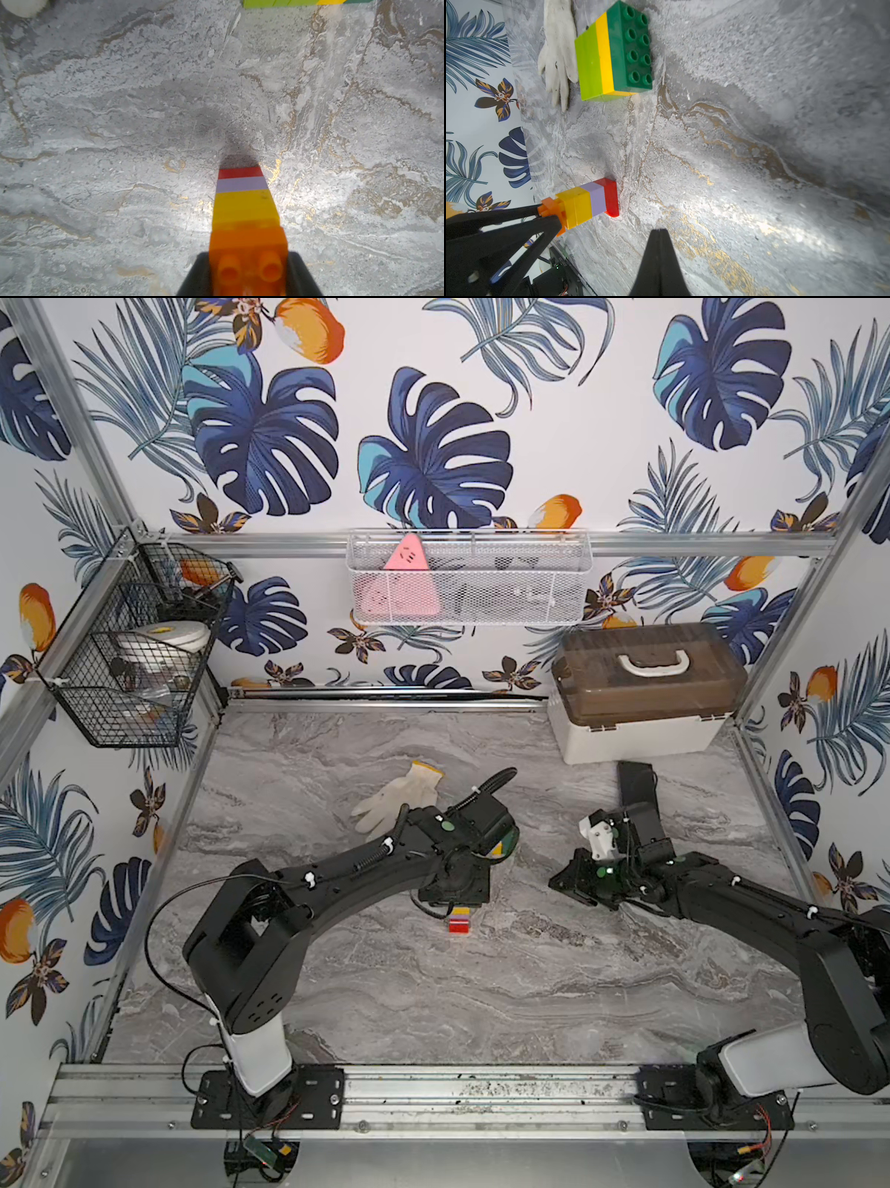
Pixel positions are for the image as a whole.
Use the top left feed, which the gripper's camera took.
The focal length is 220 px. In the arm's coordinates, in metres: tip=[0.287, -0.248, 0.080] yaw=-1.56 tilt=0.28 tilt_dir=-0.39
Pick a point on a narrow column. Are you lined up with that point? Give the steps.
Narrow column: pixel (246, 208)
Spot straight below the gripper: (250, 266)
Gap right in the image ~ -0.001 m
Gap up in the image ~ 0.018 m
Image right, in the arm's axes = (cos(yaw), sin(yaw)) = (cos(-1.56), sin(-1.56)) = (0.011, -1.000)
Image up, in the arm's axes = (-sin(yaw), cos(yaw)) = (1.000, 0.011)
Move = gap right * image right + gap up * image up = -0.001 * (0.011, -1.000) + 0.018 * (1.000, 0.011) = (0.018, 0.001) m
Goal = tip + move = (0.287, -0.248) + (0.018, 0.001) = (0.305, -0.247) m
Distance to move = sqrt(0.018**2 + 0.001**2) = 0.018 m
Lined up (within 0.02 m)? 0.018 < 0.02, so yes
